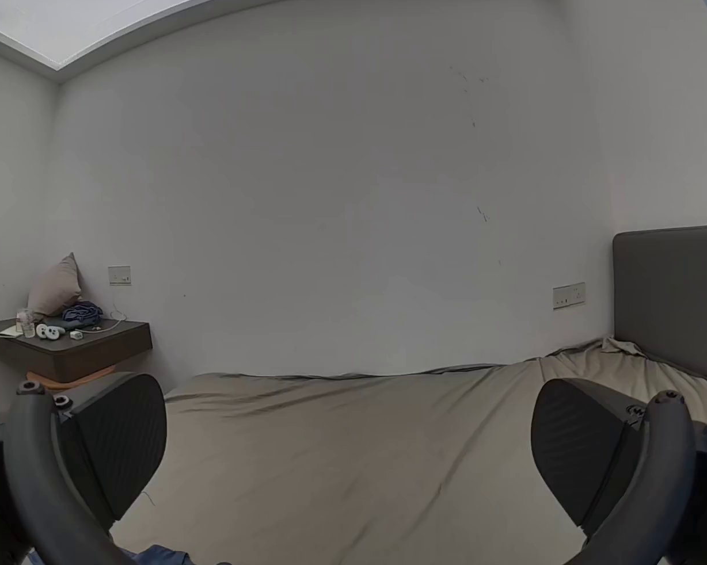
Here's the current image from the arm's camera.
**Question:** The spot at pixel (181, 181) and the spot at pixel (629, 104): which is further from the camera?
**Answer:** The spot at pixel (181, 181) is deeper.

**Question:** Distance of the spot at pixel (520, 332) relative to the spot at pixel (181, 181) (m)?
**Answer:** Just about 1.72 metres.

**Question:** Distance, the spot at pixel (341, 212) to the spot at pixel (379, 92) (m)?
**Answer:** Just about 0.56 metres.

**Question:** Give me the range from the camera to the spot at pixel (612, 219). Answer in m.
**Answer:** The depth is 1.21 metres.

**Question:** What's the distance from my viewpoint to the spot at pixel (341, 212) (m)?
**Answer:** Looks like 1.34 metres.

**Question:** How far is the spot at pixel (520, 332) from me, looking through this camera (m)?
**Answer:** Roughly 1.32 metres from the viewpoint.

